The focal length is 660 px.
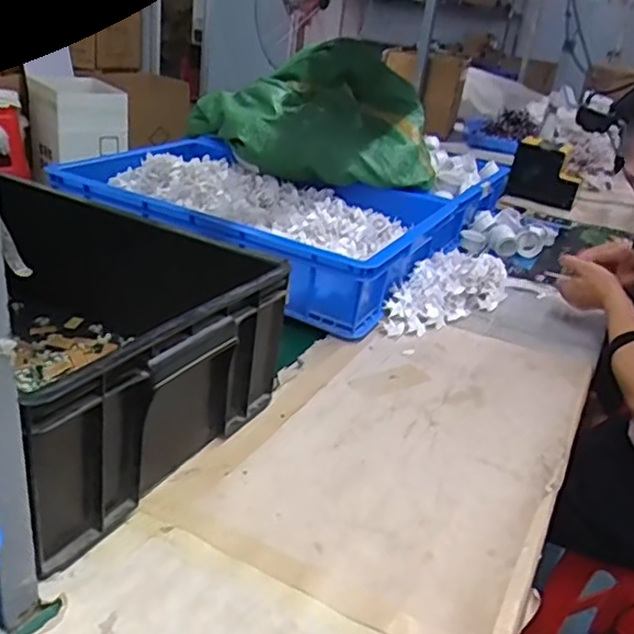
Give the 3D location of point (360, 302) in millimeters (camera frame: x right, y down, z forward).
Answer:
(61, -21, 930)

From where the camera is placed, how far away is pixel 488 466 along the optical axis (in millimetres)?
716

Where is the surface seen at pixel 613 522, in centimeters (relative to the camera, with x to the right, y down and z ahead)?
(45.8, 31.7, 101.9)

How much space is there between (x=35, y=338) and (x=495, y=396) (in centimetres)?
58.3

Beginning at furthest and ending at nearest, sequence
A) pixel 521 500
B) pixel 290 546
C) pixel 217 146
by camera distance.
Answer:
pixel 217 146 > pixel 521 500 > pixel 290 546

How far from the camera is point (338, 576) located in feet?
1.777

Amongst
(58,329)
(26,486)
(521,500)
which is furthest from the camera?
(58,329)

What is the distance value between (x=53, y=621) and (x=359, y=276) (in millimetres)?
563

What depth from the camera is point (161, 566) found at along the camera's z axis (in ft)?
1.761

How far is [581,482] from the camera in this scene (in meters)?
1.037

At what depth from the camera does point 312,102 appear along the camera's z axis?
130.8cm

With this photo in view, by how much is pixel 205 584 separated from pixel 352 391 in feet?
1.127

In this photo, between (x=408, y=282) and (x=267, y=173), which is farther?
(x=267, y=173)

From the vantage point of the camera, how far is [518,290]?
122.3 cm

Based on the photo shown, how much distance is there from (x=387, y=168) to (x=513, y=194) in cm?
79.5

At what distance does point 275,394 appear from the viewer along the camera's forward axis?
78.6 centimetres

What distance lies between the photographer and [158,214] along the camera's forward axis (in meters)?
1.016

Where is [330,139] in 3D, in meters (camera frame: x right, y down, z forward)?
(0.027, -0.352, 1.314)

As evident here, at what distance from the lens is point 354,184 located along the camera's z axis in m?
1.279

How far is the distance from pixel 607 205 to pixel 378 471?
170.3cm

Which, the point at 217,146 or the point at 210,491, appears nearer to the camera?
the point at 210,491

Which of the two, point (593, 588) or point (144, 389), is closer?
point (144, 389)

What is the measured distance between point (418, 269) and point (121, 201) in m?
0.505
